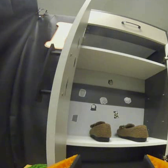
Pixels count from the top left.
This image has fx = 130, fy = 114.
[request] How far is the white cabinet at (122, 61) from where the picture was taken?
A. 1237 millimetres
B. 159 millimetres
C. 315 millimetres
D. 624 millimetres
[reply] D
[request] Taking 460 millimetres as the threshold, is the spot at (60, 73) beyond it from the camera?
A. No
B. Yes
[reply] A
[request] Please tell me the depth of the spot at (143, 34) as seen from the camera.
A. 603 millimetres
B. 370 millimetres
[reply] A
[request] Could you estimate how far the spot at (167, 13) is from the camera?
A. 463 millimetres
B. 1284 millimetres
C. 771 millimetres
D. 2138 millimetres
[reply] B
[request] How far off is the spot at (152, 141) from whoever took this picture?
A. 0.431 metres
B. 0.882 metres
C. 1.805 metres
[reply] A
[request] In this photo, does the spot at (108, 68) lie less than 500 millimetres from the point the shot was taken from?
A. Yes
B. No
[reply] B
